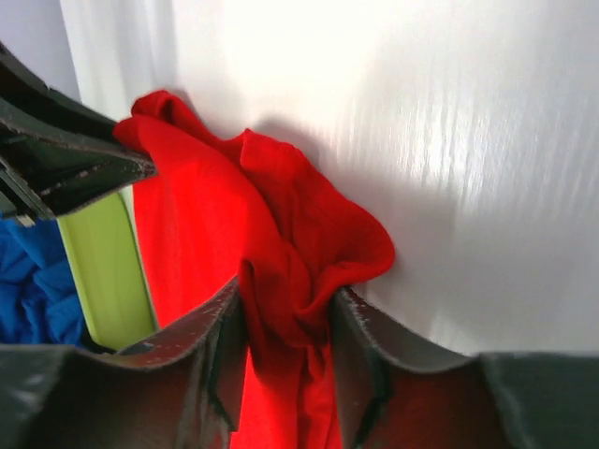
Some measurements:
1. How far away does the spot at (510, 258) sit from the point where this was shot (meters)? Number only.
0.099
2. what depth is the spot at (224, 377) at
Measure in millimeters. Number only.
86
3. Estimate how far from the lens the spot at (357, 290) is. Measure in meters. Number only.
0.150
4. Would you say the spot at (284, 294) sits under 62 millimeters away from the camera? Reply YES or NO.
NO
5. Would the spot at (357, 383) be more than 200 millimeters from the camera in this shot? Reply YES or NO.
NO
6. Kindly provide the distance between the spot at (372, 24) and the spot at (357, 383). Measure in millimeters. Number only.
105
